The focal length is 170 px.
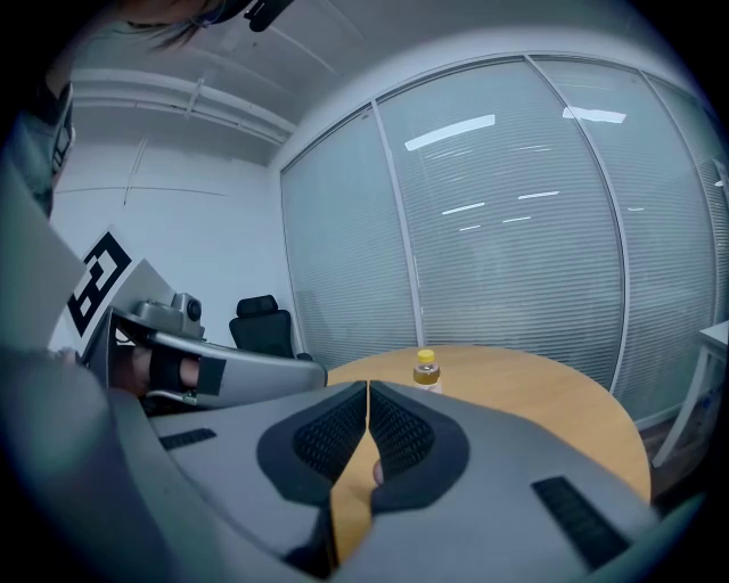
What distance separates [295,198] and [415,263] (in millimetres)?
1189

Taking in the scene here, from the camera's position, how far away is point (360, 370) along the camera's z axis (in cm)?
70.9

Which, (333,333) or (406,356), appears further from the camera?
(333,333)

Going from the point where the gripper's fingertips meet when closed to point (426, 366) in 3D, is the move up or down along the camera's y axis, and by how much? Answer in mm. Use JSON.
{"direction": "down", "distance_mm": 120}

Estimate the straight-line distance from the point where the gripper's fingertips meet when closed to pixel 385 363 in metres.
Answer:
0.69

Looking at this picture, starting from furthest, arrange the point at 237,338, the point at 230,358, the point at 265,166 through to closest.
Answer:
the point at 265,166 > the point at 237,338 > the point at 230,358

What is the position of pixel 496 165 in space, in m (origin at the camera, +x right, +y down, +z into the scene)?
(0.607, -0.605, 0.584)

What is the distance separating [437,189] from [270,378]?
3.196 ft

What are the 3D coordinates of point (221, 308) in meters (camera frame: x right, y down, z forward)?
(-1.200, 0.115, 1.176)

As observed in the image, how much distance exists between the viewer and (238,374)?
0.07m

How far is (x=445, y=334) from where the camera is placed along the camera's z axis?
830mm

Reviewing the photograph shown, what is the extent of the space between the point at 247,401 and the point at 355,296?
1.03 meters

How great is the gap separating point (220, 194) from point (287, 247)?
0.88m

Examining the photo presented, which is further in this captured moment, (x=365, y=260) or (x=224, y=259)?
(x=224, y=259)

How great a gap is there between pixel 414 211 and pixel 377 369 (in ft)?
2.61

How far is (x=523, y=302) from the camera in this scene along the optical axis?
24.24 inches

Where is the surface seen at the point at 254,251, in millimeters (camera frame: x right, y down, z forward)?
(-1057, -406, 1432)

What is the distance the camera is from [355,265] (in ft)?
3.54

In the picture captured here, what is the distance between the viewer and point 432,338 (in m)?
0.87

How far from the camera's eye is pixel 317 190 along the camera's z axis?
1182 mm

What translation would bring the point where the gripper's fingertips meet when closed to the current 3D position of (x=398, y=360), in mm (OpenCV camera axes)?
(150, 251, 647)

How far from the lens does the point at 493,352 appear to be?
622 mm

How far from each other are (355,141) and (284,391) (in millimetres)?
1409

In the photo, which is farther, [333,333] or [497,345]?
[333,333]

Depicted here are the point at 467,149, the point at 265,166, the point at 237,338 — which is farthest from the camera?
the point at 265,166

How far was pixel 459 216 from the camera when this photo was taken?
2.376ft

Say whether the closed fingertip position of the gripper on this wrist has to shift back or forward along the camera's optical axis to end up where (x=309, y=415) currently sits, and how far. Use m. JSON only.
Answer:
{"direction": "back", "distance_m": 0.046}
